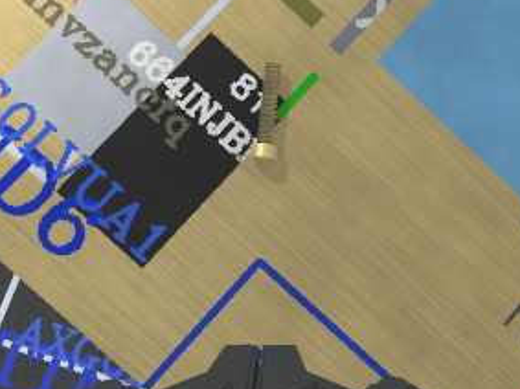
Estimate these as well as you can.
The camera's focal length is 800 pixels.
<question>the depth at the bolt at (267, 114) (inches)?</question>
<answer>14.8 inches</answer>
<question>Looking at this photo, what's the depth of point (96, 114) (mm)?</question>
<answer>376 millimetres</answer>
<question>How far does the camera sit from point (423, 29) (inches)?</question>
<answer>15.6 inches</answer>
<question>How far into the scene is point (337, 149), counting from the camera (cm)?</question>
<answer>38.6 centimetres</answer>
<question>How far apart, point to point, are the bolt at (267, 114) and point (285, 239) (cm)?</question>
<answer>6.0 centimetres</answer>
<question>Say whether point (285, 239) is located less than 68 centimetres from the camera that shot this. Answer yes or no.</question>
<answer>Yes</answer>
